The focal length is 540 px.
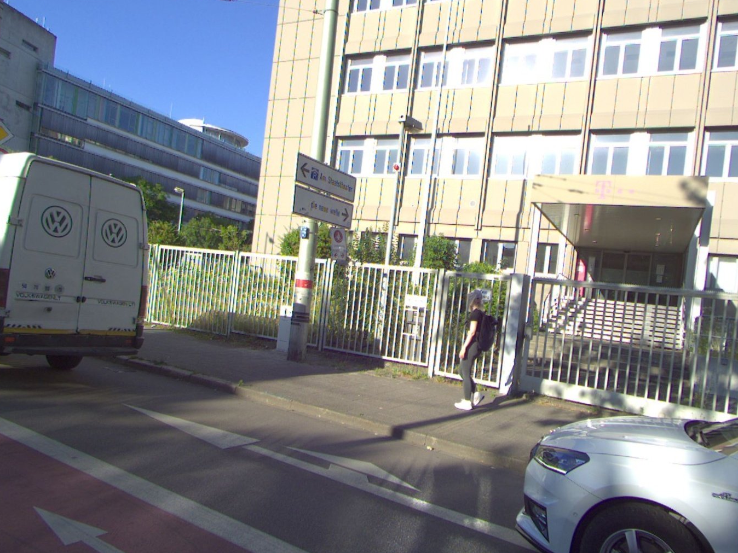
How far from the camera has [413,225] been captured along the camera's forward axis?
29.2m

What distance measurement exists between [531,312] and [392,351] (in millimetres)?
3254

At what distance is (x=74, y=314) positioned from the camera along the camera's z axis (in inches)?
250

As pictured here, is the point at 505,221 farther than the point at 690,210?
Yes

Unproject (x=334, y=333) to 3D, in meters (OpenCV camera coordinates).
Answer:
(-0.72, 1.17, 11.40)

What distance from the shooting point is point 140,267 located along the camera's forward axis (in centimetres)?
712

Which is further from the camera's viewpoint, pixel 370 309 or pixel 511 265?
pixel 511 265

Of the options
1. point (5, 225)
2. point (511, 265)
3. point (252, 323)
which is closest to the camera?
point (5, 225)

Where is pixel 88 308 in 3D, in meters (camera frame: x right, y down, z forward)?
(-3.31, 0.38, 6.53)

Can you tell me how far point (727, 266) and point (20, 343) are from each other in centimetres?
2549

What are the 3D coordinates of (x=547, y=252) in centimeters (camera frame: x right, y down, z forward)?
(869, -109, 2603)

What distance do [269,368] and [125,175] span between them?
227 feet

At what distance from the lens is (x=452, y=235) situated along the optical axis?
1106 inches

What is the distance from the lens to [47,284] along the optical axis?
20.0 ft

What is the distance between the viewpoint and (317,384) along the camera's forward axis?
850cm

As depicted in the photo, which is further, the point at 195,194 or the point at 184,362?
the point at 195,194

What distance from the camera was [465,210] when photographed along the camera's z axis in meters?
27.9

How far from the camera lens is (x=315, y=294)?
1136cm

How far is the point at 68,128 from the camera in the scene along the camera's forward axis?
2512 inches

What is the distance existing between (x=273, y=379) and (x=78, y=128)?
67.3 metres

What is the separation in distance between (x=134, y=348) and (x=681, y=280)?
2308cm

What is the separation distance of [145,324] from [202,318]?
6519mm

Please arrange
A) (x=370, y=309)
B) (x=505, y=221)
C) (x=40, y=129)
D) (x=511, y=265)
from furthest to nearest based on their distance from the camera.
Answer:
1. (x=40, y=129)
2. (x=511, y=265)
3. (x=505, y=221)
4. (x=370, y=309)
